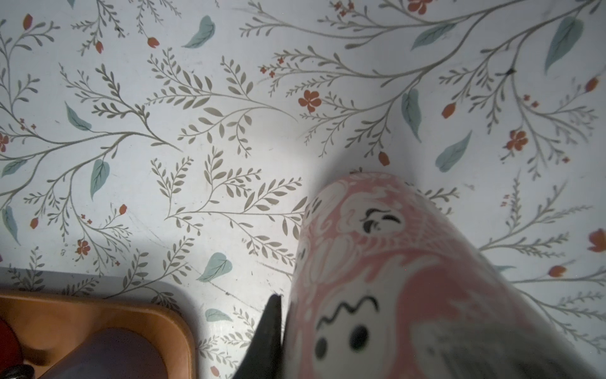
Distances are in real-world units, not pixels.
Question: How much is the distance from the spot at pixel (226, 206) to the spot at pixel (250, 129)? Tell me briefly.
Answer: Approximately 0.059 meters.

Question: From where this photo was taken, how far away is the spot at pixel (264, 38)? Answer in a sentence.
Answer: That's 0.151 meters.

Question: Estimate the camera's range to the spot at pixel (226, 206). Tell me briefly.
Answer: Somewhere near 0.166 meters.

Question: How far apart, point to point, are the spot at pixel (299, 171) and the spot at pixel (82, 195)? Tell me briefly.
Answer: Looks like 0.181 meters.

Question: Tell me how far into the scene the spot at pixel (250, 129) sits, measured from the camera. Answer in a sentence.
Answer: The camera is 0.159 meters from the spot at pixel (250, 129).

Question: Estimate the distance from the camera to the spot at pixel (403, 33). Tell me briefly.
Answer: Approximately 0.143 meters.

Question: Along the viewing direction, how far away is the spot at pixel (299, 171)? Answer in a sentence.
Answer: That's 0.159 meters.

Question: Tell me if the spot at pixel (271, 188) is nearer to the camera than 0.087 meters.
Answer: no

